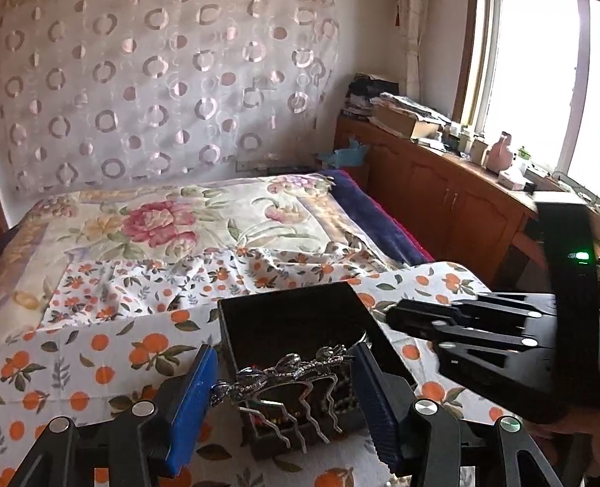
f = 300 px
**what depth is the bed seen at (168,225) at
In cm, please.**
94.4

**Estimate the camera's range to the open black box seen at (290,313). In cm, please.**
27.6

**Depth of pixel (105,442) from the viewer (cm)?**
5.3

